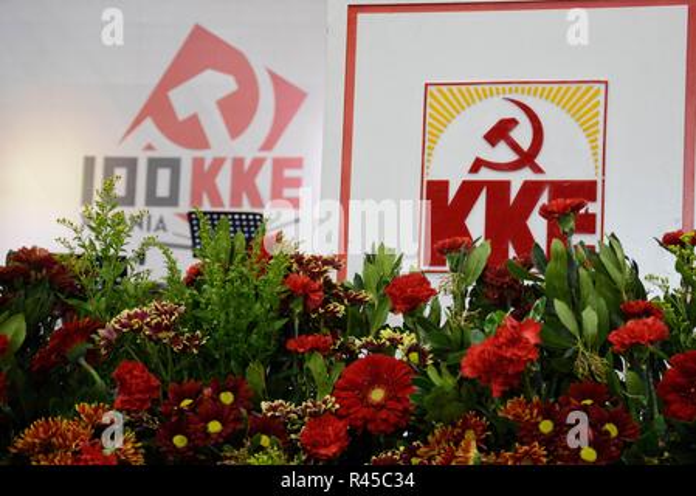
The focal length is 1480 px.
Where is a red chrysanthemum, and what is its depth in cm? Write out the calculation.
Location: (375, 394)
Edges: (343, 417), (410, 368)
Size in pixels = √((410 − 343)² + (417 − 368)²) = 83 px
Physical size ≈ 9.1 cm
Depth = focal length × physical size / size in pixels = 1480 × 9.1 / 83 = 162.3 cm
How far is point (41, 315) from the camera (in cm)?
173.4
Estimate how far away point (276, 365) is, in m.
1.742
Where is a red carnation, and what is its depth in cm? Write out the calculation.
Location: (504, 355)
Edges: (468, 377), (540, 324)
Size in pixels = √((540 − 468)² + (377 − 324)²) = 89 px
Physical size ≈ 9.3 cm
Depth = focal length × physical size / size in pixels = 1480 × 9.3 / 89 = 154.7 cm
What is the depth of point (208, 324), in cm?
171.3
